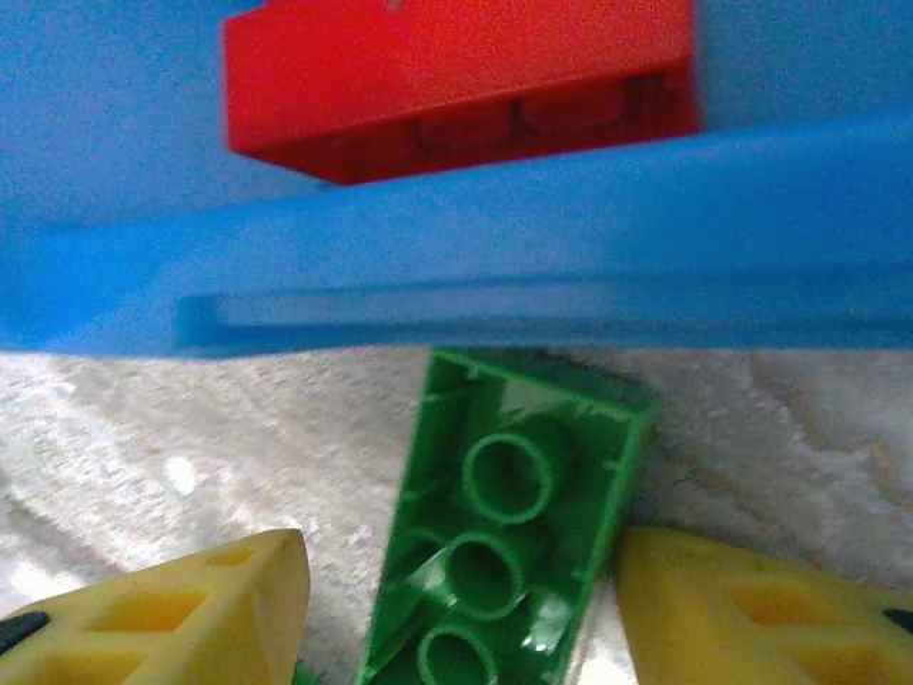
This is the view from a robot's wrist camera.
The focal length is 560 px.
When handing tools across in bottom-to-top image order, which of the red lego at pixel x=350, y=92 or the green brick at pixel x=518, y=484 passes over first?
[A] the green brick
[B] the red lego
A
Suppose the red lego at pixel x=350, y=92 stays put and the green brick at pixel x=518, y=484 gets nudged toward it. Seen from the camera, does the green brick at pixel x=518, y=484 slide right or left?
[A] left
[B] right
A
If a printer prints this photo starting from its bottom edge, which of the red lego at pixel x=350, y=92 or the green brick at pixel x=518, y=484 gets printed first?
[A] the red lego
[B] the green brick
B
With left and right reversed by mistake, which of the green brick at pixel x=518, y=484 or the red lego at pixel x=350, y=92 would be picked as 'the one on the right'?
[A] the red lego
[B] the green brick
A
